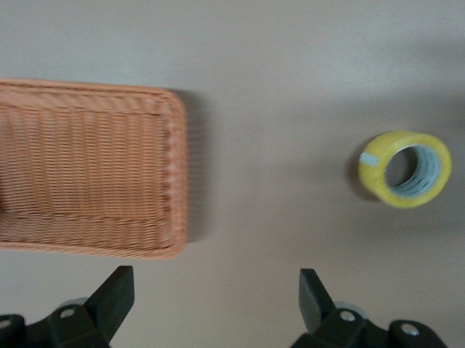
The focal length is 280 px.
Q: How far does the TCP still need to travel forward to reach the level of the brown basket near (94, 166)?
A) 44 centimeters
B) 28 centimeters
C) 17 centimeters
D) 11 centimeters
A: B)
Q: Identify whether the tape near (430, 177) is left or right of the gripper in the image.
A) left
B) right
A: B)
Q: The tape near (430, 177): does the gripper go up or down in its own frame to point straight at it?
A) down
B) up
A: B)
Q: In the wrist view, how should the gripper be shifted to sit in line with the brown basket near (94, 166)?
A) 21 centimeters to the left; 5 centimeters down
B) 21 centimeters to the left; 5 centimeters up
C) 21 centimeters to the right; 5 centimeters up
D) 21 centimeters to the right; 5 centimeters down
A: B)
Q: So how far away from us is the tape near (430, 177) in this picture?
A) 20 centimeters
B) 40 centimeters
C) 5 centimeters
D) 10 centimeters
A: B)
